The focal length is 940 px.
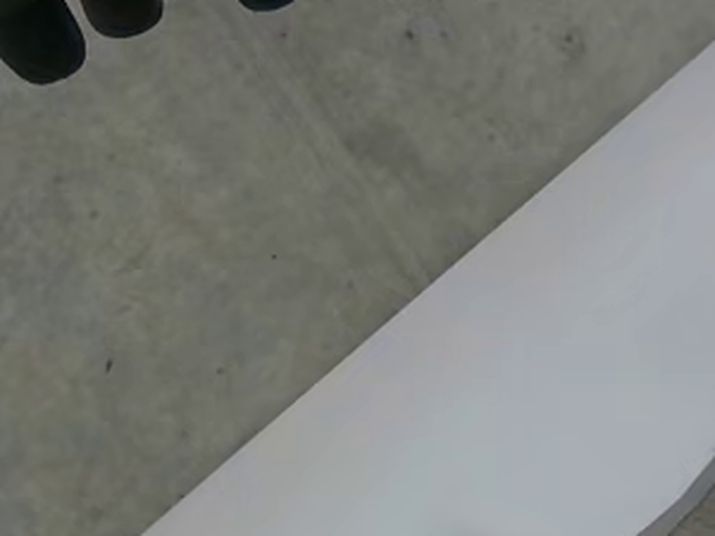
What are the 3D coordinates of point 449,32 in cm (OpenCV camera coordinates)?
(6.8, -17.3, 69.4)

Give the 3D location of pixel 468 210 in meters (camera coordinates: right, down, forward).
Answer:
(0.083, -0.042, 0.700)

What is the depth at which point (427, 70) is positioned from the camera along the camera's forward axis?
0.688 meters

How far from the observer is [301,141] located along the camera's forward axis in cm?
65.5

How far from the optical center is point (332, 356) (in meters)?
0.661

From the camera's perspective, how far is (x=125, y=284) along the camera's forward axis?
61.3cm

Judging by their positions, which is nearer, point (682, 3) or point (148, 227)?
point (148, 227)

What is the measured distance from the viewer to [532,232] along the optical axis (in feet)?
2.087

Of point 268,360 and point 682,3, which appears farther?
point 682,3

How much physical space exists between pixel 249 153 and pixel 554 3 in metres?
0.272

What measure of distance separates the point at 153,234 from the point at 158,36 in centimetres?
12.8

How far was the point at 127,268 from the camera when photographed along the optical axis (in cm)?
61.3

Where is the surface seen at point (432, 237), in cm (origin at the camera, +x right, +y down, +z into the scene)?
(5.6, -2.2, 69.0)

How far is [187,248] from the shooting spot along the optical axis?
0.627 meters

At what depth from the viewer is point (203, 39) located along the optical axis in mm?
631

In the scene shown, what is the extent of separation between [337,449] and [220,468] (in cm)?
13.2

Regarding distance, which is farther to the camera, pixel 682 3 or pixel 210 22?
pixel 682 3

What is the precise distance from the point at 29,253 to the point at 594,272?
34.3cm

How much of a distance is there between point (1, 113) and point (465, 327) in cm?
31.2

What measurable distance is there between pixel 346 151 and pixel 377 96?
46mm

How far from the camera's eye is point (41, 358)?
0.595 metres
